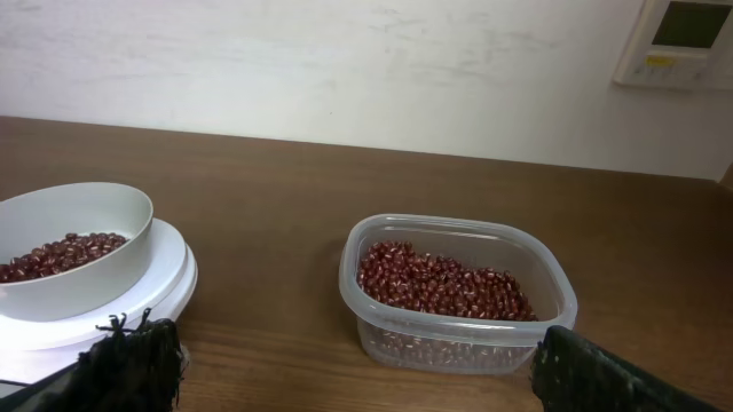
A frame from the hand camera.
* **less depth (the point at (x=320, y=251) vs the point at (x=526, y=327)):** The point at (x=526, y=327).
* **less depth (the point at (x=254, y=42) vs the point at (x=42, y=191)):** The point at (x=42, y=191).
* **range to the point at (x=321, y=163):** 56.6 cm.
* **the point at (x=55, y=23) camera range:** 54.9 cm.
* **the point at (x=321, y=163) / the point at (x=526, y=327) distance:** 40.3 cm.
